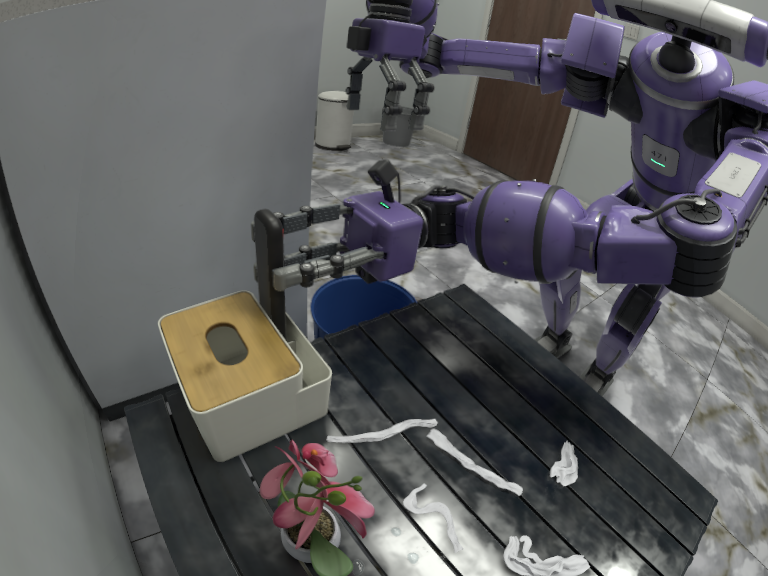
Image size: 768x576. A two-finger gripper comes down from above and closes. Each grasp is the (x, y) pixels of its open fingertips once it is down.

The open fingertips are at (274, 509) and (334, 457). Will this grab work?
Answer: Yes

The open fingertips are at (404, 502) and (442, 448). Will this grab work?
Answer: No

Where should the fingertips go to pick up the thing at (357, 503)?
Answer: [[271, 513], [331, 454]]

